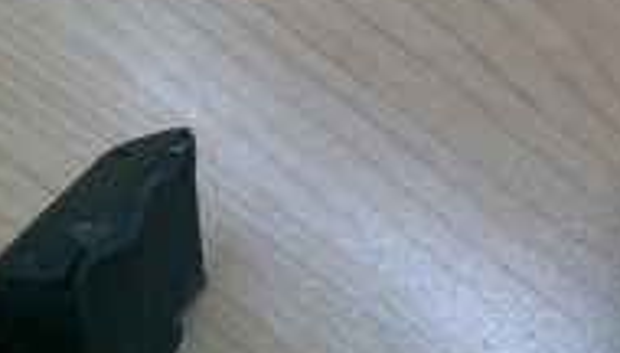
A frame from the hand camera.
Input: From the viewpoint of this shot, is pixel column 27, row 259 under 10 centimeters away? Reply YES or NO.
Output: YES
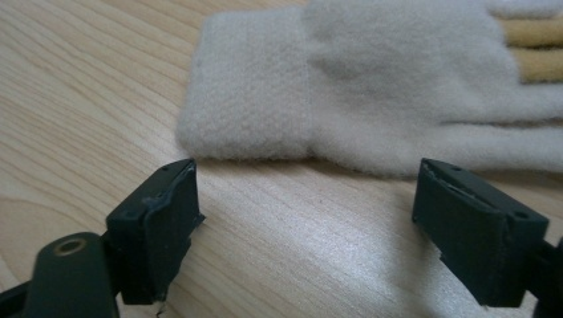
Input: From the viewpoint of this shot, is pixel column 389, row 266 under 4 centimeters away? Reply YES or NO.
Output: NO
